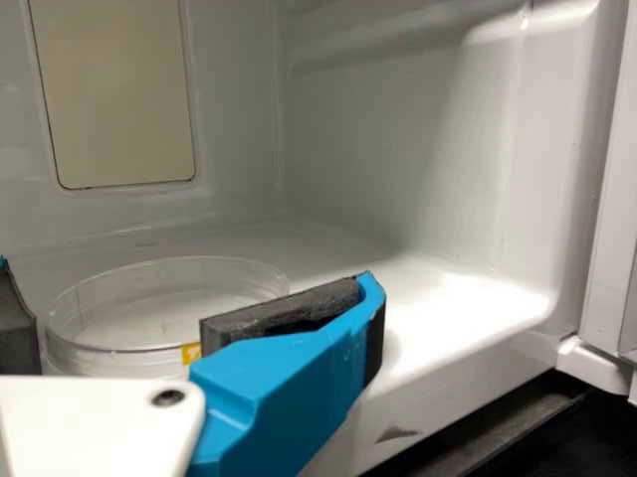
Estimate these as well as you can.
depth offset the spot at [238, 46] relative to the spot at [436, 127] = 12 centimetres
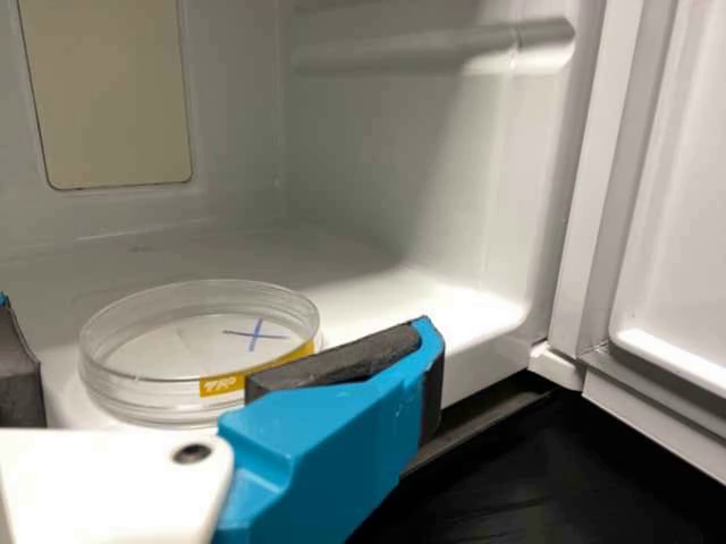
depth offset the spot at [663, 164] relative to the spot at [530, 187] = -5 centimetres
